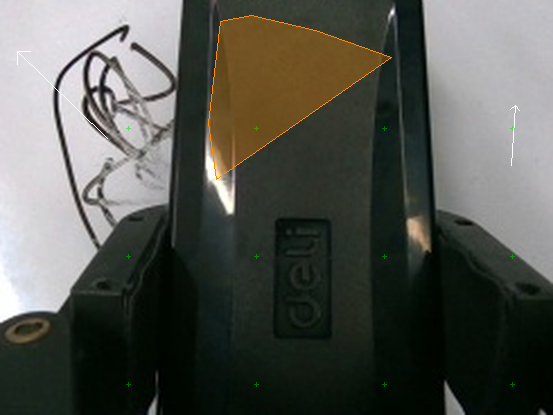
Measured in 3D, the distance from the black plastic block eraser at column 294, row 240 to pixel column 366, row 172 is 1.6 cm.
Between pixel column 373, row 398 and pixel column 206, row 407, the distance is 2.4 cm.
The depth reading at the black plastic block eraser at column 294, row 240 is 7.7 cm.
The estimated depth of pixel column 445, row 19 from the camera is 14.0 cm.
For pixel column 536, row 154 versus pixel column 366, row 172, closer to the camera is pixel column 366, row 172.
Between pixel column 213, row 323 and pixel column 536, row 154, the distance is 10.3 cm.
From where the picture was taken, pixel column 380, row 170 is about 8.1 cm away.
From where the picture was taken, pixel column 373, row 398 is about 7.3 cm away.
